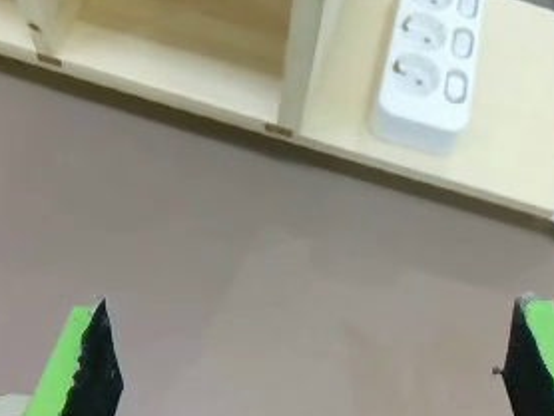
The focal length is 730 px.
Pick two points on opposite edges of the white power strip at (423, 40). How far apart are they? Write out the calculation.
Real span ≈ 6.9 cm
Opposite edges: (391, 34), (477, 51)
Span in the image = sqrt((477 - 391)^2 + (51 - 34)^2) = 88 px
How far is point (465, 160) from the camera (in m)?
0.55
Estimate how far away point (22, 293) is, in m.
0.52
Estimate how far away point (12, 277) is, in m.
0.52
